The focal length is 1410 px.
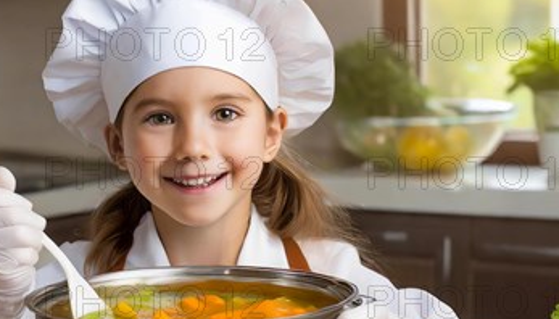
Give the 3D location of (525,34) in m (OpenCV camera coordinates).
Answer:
(0.58, -0.30, 3.37)

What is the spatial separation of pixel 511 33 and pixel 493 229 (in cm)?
64

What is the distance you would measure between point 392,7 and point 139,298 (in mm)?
2236

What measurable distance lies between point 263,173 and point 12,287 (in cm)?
55

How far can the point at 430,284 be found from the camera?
297 cm

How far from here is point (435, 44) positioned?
3.42 meters

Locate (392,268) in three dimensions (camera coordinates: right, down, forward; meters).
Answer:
(0.24, 0.23, 2.97)

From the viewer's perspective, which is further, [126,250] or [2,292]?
[126,250]

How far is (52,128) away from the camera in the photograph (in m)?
3.51

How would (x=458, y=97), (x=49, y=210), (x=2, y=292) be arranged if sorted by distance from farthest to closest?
1. (x=458, y=97)
2. (x=49, y=210)
3. (x=2, y=292)

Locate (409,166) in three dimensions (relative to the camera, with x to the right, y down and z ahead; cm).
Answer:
(29, 2, 321)

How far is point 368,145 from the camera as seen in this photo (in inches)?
128

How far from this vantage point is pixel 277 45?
64.0 inches

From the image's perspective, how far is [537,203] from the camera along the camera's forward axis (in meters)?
2.89

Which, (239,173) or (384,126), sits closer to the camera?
(239,173)

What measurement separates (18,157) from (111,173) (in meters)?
0.32

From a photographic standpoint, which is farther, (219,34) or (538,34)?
(538,34)

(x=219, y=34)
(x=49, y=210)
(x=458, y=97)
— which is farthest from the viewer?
(x=458, y=97)

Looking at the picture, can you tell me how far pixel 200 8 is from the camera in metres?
1.56

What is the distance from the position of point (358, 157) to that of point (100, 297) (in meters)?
2.12

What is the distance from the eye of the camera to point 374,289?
1.65 metres

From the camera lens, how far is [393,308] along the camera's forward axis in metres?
1.57
